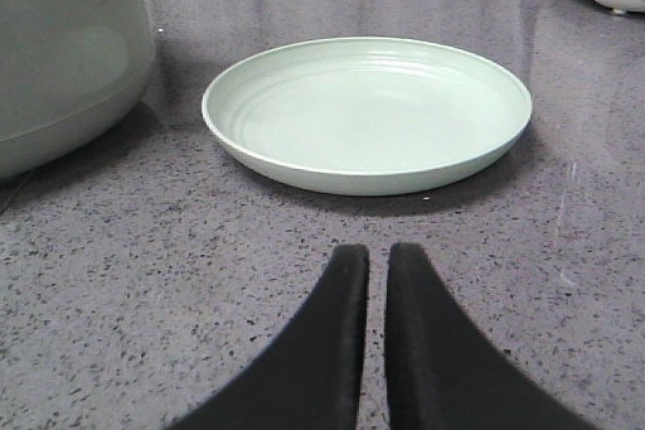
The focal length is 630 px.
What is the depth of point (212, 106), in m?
0.37
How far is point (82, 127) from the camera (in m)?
0.34
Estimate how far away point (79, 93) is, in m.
0.33
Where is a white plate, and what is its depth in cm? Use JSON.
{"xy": [359, 116], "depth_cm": 40.5}
